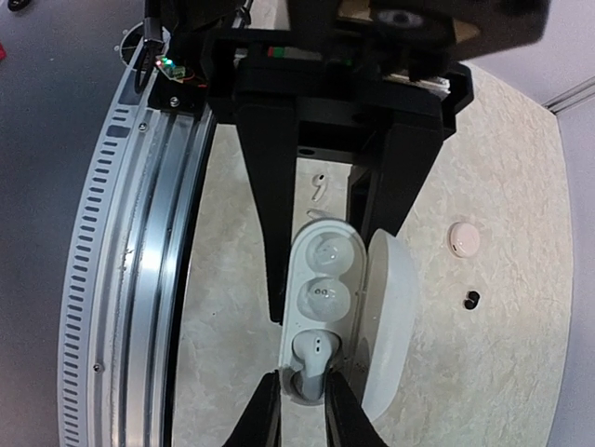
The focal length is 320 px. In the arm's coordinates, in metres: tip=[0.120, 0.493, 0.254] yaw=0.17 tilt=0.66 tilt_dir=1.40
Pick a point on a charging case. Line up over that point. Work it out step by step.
Charging case: at (370, 312)
Going straight down, the gripper lands at: (302, 385)
Error right in the picture ≈ 0.018 m
Error up in the picture ≈ 0.025 m
Picture right, in the arm's axes = (cos(yaw), sin(yaw)) = (cos(0.17), sin(0.17)) = (0.986, 0.169)
Picture up, in the arm's axes = (-sin(yaw), cos(yaw)) = (-0.169, 0.986)
Move = error right · picture right + error up · picture up = 0.018 · (0.986, 0.169) + 0.025 · (-0.169, 0.986) = (0.014, 0.028) m
Goal = tip + move = (0.120, 0.493) + (0.014, 0.028) = (0.134, 0.521) m
Length of the move = √(0.014² + 0.028²) = 0.031 m
Already lined up (within 0.02 m)? 0.031 ≥ 0.02, so no
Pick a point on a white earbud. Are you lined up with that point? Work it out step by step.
White earbud: at (314, 346)
Going straight down, the gripper lands at: (302, 385)
Error right in the picture ≈ 0.004 m
Error up in the picture ≈ 0.013 m
Picture right, in the arm's axes = (cos(yaw), sin(yaw)) = (cos(0.17), sin(0.17)) = (0.986, 0.169)
Picture up, in the arm's axes = (-sin(yaw), cos(yaw)) = (-0.169, 0.986)
Move = error right · picture right + error up · picture up = 0.004 · (0.986, 0.169) + 0.013 · (-0.169, 0.986) = (0.002, 0.013) m
Goal = tip + move = (0.120, 0.493) + (0.002, 0.013) = (0.122, 0.506) m
Length of the move = √(0.002² + 0.013²) = 0.013 m
Lined up (within 0.02 m)? 0.013 < 0.02, so yes
